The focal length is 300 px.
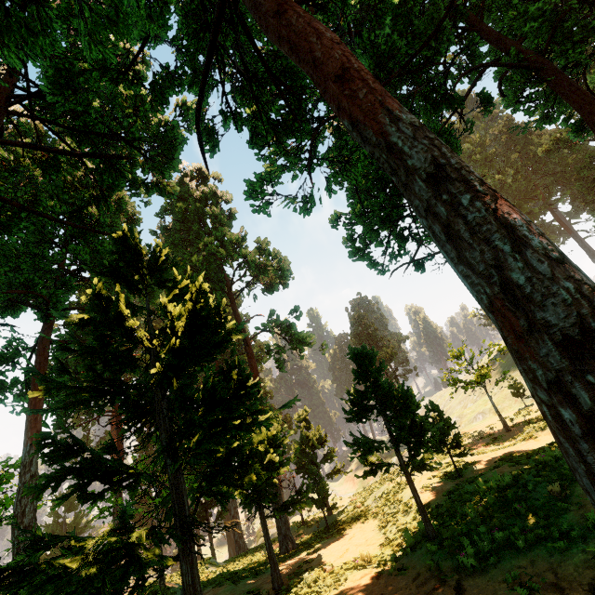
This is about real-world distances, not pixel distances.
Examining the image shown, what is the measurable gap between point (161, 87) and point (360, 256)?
12.7 meters

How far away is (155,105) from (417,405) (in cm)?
1265

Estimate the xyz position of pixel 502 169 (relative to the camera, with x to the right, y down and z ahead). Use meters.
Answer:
(43.28, -26.99, 62.81)

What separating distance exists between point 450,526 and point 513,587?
2.98 metres

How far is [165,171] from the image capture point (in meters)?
13.9

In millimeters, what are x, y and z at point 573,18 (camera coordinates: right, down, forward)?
(11162, -11313, 12047)

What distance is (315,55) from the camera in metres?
3.02

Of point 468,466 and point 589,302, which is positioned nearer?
point 589,302

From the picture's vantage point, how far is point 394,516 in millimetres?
13891

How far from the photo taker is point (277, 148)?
894 centimetres

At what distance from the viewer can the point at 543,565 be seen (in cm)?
633

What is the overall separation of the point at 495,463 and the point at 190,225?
26.7 metres

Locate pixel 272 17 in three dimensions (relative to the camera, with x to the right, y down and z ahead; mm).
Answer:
(-281, -3198, 3395)

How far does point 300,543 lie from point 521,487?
14.8 meters

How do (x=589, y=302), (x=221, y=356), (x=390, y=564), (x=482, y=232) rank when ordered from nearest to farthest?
1. (x=589, y=302)
2. (x=482, y=232)
3. (x=390, y=564)
4. (x=221, y=356)

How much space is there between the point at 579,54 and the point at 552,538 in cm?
1683

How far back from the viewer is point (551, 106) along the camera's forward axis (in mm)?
12961

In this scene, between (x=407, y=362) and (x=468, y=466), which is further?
(x=407, y=362)

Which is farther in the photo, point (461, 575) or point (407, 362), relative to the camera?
point (407, 362)

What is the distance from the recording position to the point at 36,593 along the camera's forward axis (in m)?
4.37

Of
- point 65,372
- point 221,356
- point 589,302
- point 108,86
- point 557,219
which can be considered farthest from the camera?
point 557,219

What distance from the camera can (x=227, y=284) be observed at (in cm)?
2339

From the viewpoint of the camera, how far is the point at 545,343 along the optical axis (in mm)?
1763
